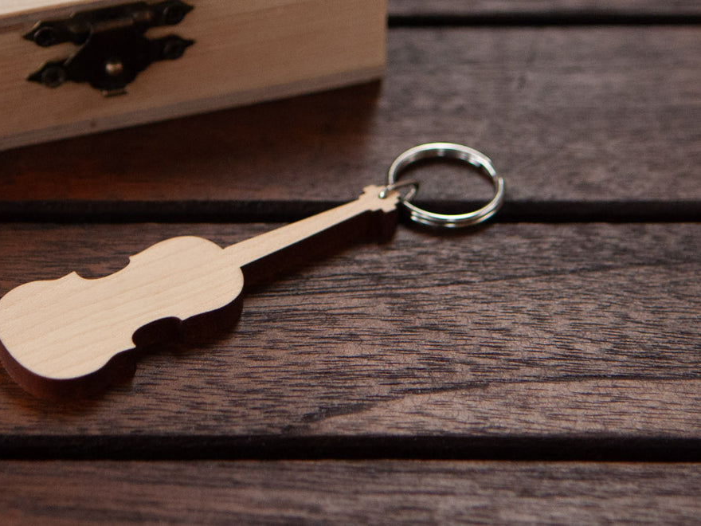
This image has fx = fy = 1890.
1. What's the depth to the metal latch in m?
Approx. 0.350 meters
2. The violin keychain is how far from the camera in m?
Approx. 0.326 meters
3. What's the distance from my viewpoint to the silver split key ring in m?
Approx. 0.358 meters
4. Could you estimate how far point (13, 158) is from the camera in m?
Approx. 0.359 meters
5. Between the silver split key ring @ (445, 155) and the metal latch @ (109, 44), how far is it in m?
Approx. 0.067 meters
